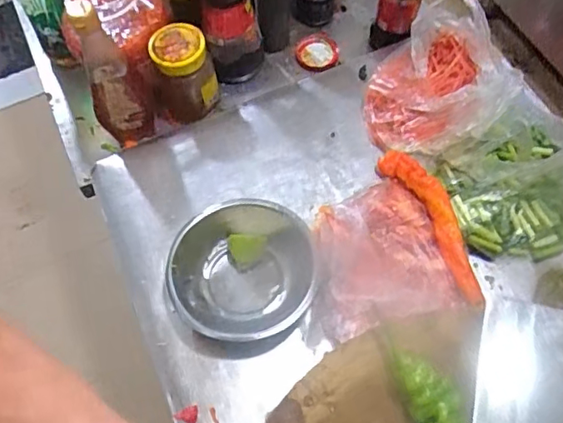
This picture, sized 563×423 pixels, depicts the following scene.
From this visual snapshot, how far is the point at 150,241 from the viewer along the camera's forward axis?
2.154 ft

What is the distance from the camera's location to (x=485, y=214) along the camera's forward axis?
62.5 cm

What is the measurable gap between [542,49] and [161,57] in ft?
4.988

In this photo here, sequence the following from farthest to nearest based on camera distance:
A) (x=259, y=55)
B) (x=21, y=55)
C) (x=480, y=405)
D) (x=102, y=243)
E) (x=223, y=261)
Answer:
(x=21, y=55), (x=102, y=243), (x=259, y=55), (x=223, y=261), (x=480, y=405)

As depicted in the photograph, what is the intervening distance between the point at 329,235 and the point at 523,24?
157.3 cm

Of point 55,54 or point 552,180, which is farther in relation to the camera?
point 55,54

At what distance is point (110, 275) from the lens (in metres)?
1.465

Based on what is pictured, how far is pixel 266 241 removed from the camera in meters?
0.643

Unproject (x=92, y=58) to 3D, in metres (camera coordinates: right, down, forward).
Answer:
(-0.222, -0.180, 0.642)

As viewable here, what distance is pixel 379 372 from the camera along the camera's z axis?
46.5cm

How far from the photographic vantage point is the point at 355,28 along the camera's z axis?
0.865 m

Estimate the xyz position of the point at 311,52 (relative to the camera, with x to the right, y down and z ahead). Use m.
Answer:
(0.045, -0.241, 0.825)

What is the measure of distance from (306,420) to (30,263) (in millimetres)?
1334

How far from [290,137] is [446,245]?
25.3 centimetres

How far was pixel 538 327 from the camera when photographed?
474 millimetres

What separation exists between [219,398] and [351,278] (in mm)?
189

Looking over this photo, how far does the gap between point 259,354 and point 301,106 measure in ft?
1.132

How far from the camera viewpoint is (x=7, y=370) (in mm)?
360

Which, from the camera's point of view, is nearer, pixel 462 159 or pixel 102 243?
pixel 462 159

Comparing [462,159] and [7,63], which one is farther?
[7,63]

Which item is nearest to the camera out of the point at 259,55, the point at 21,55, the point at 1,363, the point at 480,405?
the point at 1,363

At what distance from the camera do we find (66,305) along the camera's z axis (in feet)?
4.795

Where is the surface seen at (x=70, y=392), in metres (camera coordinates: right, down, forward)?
(-0.148, 0.127, 0.383)
